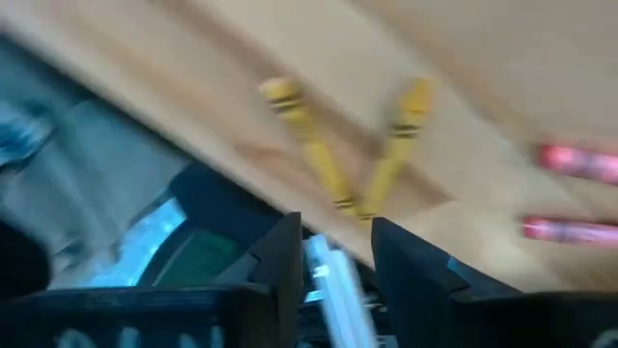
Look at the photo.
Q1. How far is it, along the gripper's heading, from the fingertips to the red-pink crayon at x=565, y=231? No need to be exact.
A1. 1 cm.

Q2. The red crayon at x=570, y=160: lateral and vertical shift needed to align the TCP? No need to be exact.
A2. 7 cm right, 3 cm up.

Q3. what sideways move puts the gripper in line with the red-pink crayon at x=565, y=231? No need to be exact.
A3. 9 cm right.

